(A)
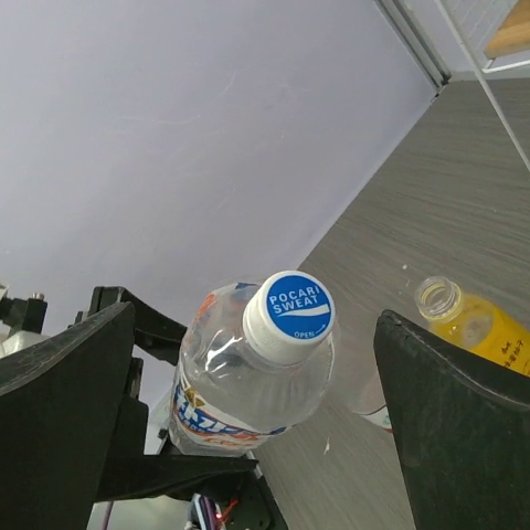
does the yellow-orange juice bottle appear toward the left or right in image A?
right
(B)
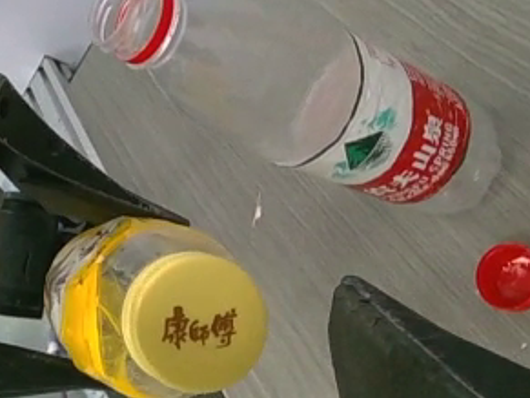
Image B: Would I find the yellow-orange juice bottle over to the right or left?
left
